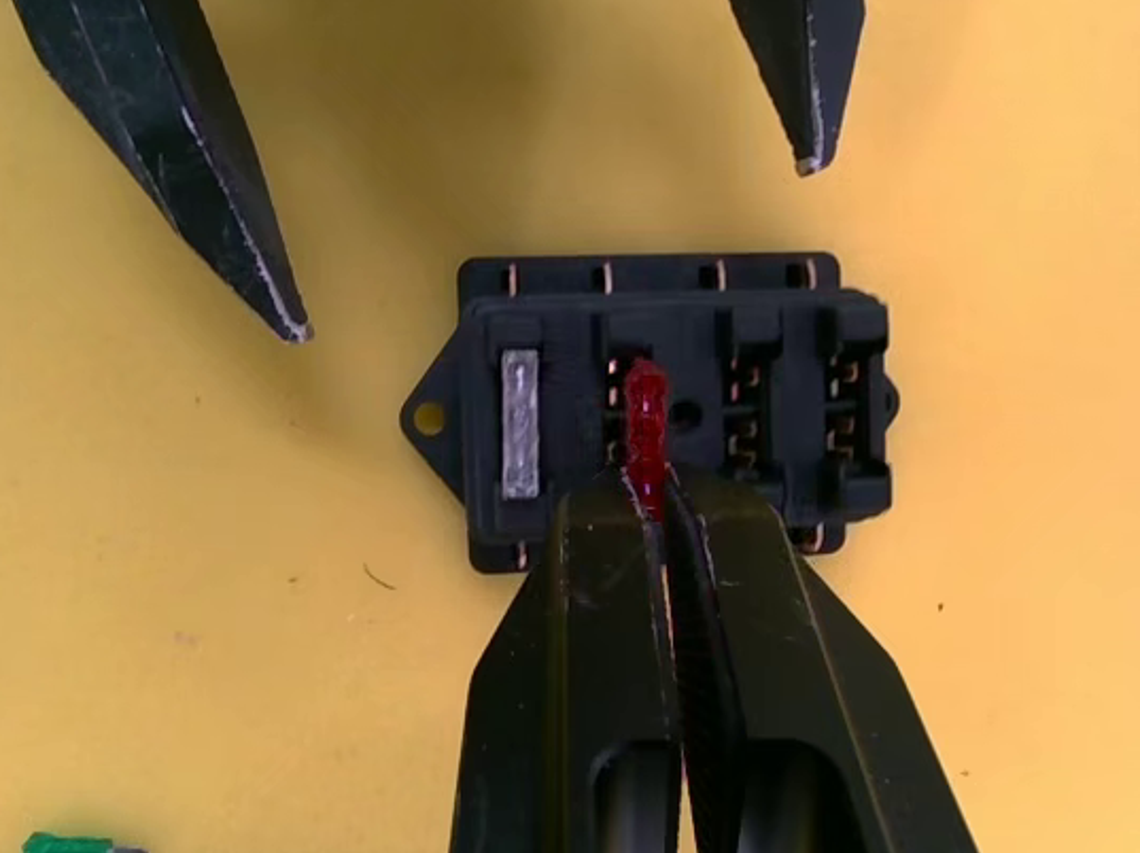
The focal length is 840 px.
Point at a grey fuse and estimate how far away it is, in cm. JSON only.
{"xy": [519, 423], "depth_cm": 12.2}
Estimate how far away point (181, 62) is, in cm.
8.9
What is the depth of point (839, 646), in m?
0.066
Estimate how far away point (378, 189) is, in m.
0.138
